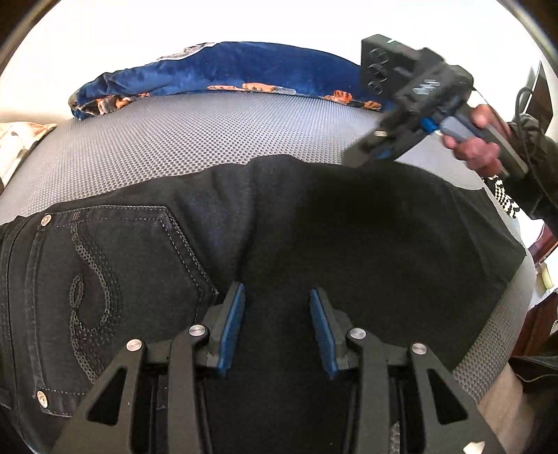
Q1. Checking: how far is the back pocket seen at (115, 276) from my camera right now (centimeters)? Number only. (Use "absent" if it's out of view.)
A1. 9.7

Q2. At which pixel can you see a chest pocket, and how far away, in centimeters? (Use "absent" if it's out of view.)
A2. absent

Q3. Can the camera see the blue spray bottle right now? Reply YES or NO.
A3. NO

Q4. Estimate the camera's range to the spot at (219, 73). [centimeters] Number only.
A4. 31.0

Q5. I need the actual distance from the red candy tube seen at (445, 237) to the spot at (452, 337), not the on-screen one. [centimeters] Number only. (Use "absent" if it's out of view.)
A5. absent

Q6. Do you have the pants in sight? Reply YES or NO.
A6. YES

